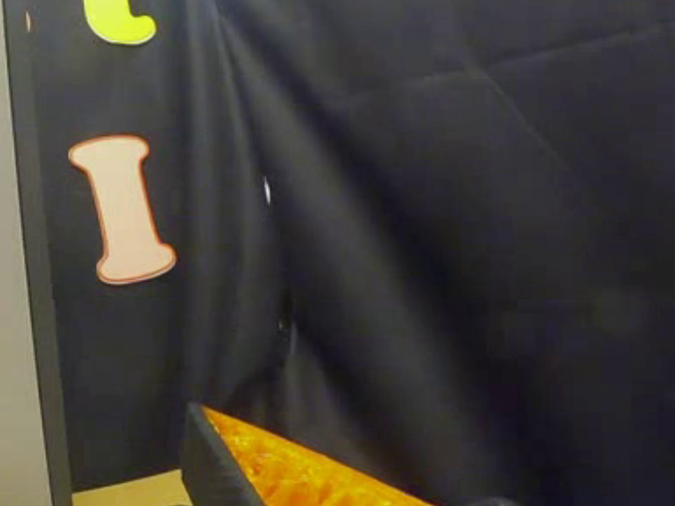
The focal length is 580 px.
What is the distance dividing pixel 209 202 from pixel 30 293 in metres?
0.86

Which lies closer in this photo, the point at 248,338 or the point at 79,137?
the point at 79,137

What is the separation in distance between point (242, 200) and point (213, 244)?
0.411ft

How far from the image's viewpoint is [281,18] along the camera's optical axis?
1.07 metres

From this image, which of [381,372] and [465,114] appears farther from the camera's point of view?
[381,372]

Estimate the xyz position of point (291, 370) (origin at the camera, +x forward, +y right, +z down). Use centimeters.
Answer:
(123.5, -8.6, 29.1)

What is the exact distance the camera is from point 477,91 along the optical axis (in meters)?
0.84

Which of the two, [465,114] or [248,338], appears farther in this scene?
[248,338]

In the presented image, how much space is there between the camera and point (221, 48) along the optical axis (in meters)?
1.20

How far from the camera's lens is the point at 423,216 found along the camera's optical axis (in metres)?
0.96

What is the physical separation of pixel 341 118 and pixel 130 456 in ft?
2.70

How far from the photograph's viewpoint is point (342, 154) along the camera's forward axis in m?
1.06

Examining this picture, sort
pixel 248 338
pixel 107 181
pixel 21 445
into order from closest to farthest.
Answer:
pixel 21 445 < pixel 107 181 < pixel 248 338

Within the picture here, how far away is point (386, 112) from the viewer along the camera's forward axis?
96.4cm

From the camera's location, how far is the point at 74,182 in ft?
2.95

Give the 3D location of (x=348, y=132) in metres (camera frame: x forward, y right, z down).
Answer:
(1.030, 0.028, -0.246)

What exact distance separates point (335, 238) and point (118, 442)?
1.963ft

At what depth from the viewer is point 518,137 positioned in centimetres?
80.8

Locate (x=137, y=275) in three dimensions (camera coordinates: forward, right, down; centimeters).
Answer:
(100.3, -37.4, 5.1)

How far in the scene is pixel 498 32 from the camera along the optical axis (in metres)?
0.78

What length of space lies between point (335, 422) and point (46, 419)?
3.056 ft

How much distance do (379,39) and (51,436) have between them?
34.16 inches

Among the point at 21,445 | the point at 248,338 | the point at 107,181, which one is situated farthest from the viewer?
the point at 248,338
